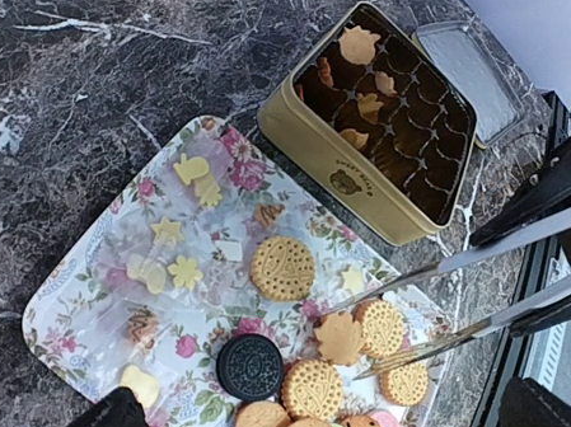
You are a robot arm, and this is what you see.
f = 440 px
Does a rightward nudge carry the gold tin seen at (424, 128) toward the centre or away from the centre of the image? Away from the centre.
Pulling the flowered tray seen at (76, 317) to centre it in the picture: is the trailing edge its right or left side? Left.
